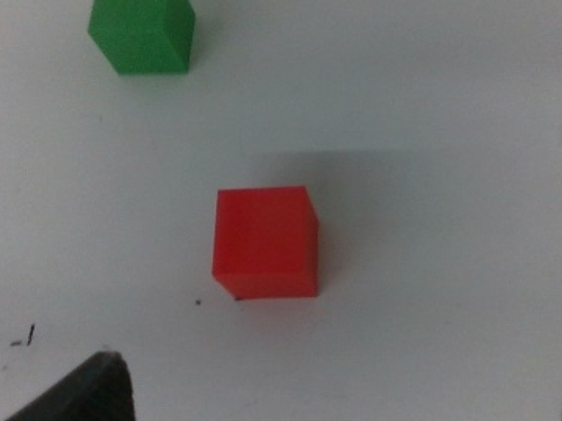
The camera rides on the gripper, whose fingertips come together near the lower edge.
Query: Sideways move to line up with the red cube near (266, 241), please. Roughly is fine.
Result: Left 29 mm.
Query: my fingertips and the green cube near (143, 22), less than 180 mm apart? Return a boolean.
Result: False
Query: 500 mm forward along the gripper axis — would that still leave it short of the red cube near (266, 241)? Return a boolean.
Result: False
